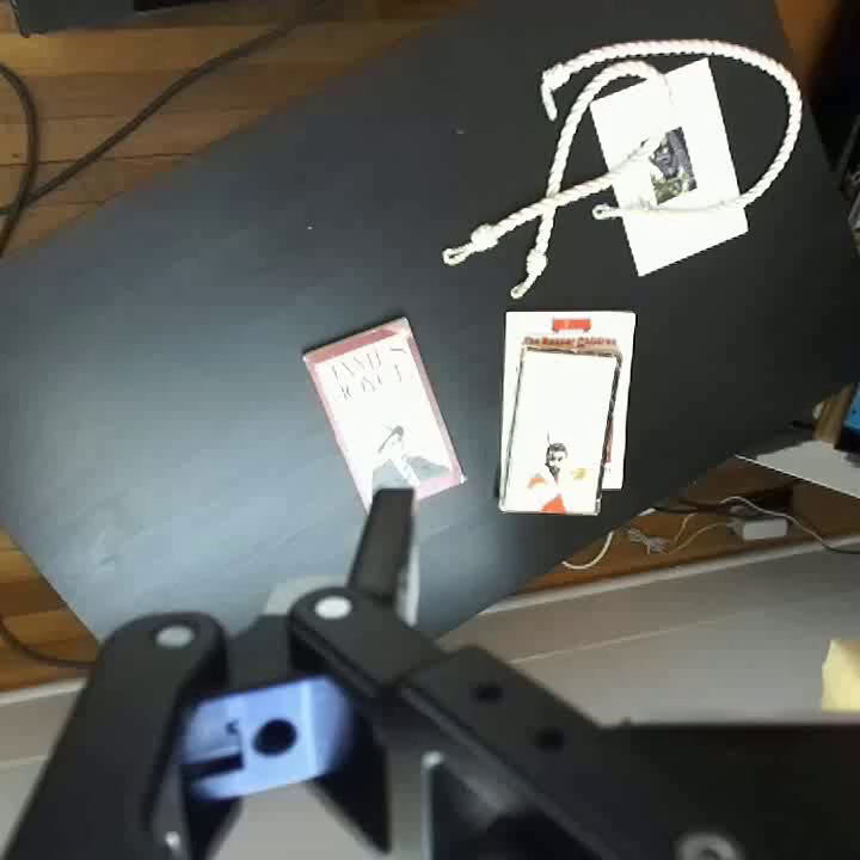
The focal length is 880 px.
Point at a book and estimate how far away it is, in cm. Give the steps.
Location: (363, 368)
Endpoints: (354, 336), (410, 486)
Span in the image = √((410 - 354)² + (486 - 336)²) = 160 px
Physical span ≈ 16.6 cm
Distance = focal length · physical span / span in the image = 880 · 16.6 / 160 = 91.3 cm
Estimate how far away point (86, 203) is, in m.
1.180
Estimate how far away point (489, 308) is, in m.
0.878
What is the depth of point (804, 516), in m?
1.563
